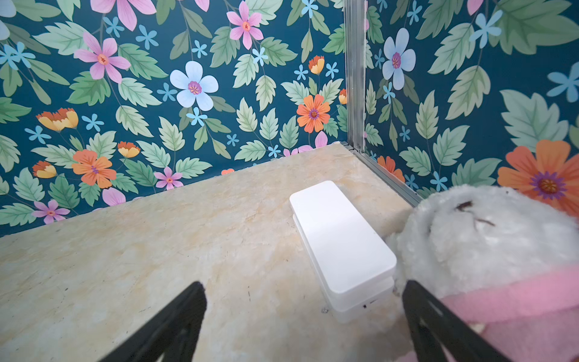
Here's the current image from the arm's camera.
<question>Determine whether the white box is narrower than 200 mm. Return a boolean.</question>
<answer>true</answer>
<question>Quick one: depth of the white box, in mm? No need to be exact.</question>
<answer>193</answer>
